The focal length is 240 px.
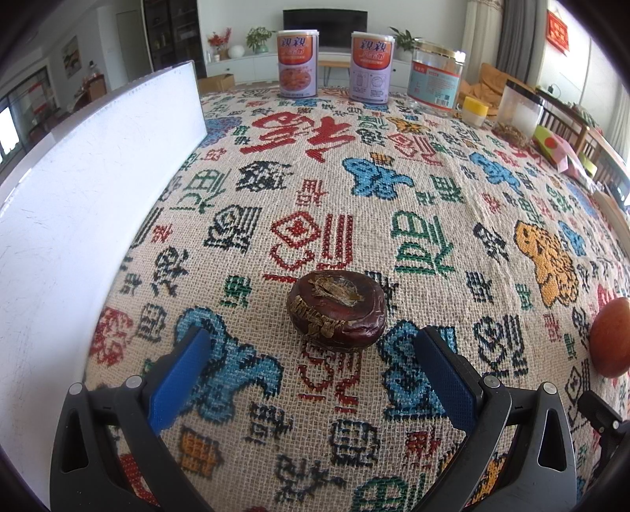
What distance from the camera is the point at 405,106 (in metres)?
0.325

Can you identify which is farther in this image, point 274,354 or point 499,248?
point 499,248

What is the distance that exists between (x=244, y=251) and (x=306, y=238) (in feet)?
0.127

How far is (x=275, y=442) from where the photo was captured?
3.26 inches

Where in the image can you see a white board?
(79,189)

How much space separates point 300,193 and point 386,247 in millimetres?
75

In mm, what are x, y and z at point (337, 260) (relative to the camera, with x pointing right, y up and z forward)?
(15, 0, 139)

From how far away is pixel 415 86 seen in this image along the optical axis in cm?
29.1

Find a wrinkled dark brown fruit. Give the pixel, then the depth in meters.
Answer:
(336, 310), 0.093 meters

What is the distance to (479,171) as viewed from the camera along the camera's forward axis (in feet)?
0.685

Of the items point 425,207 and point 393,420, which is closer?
point 393,420

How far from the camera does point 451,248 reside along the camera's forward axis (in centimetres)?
14.4

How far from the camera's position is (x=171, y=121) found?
0.172m

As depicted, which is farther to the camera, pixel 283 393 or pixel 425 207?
pixel 425 207

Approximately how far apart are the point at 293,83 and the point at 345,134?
16.6 cm

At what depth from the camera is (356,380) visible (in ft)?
0.328

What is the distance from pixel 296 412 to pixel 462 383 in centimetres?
6.8

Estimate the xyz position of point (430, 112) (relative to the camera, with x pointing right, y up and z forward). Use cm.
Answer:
(19.2, 24.0, 30.7)

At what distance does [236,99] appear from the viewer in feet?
1.131

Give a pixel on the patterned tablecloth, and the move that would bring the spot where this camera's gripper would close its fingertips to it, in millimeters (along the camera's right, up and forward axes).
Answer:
(433, 205), offset (95, 78, 40)
